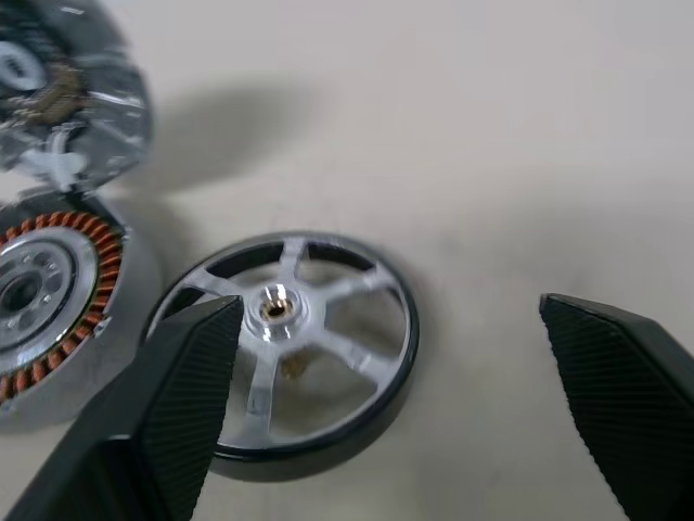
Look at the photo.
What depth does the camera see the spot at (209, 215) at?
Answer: 18.6 cm.
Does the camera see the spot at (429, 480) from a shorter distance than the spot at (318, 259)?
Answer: Yes.
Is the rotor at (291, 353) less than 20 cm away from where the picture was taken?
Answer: Yes.
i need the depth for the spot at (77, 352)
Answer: 13.1 cm.
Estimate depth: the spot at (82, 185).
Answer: 16.8 cm.
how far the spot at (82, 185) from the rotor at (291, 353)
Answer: 11.6 cm.
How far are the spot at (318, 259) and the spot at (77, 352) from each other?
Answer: 8.2 cm.
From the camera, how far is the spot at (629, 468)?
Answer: 7.0 cm.
